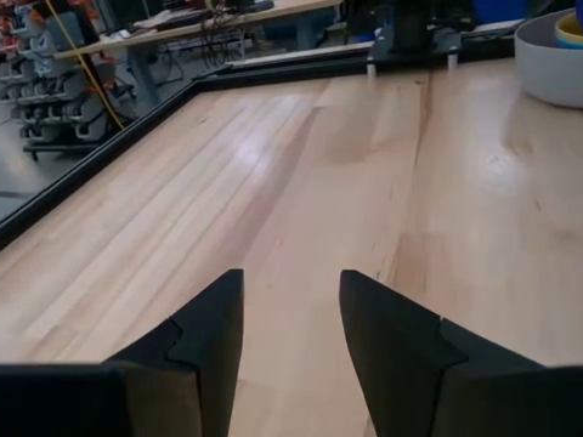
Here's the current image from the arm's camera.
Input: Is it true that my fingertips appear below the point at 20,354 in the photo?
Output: no
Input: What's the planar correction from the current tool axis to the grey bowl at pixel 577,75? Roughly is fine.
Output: 28 cm to the right, 6 cm up
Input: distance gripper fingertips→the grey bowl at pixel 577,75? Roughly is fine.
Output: 40 cm
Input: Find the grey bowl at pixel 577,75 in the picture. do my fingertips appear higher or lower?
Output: lower
